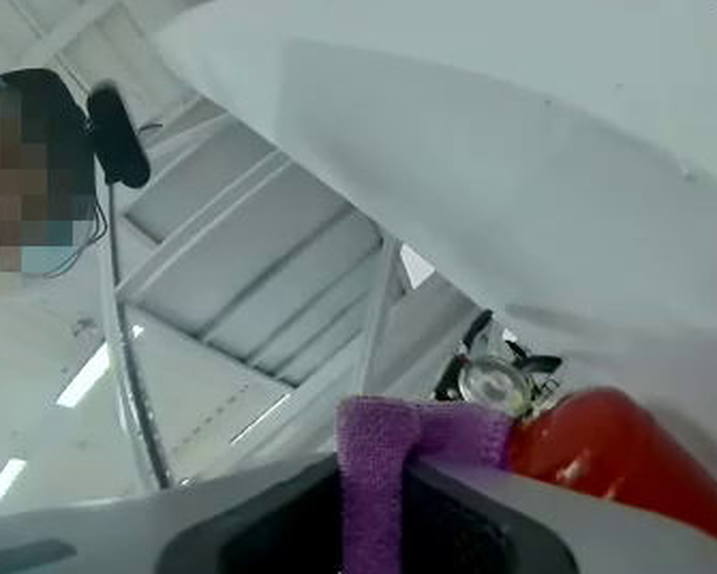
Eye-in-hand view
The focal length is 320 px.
What distance separates the spot at pixel (548,324) from the camera? I need it in inches. Just the number. Answer: 7.5
In this picture, how far from the camera is the cloth seen at (375,557)? I need it in inches. Just the number. Answer: 3.5
Does the spot at pixel (600,380) appear closer to the camera than the spot at pixel (161,277) in this picture? (Y/N) Answer: Y
If you measured from the camera, would the spot at pixel (328,230) or the spot at pixel (559,270) be closer? Answer: spot at pixel (559,270)
Now find how far the cloth seen at (375,557) is from the spot at pixel (369,234). I need it in inches. Just the number. Answer: 33.8
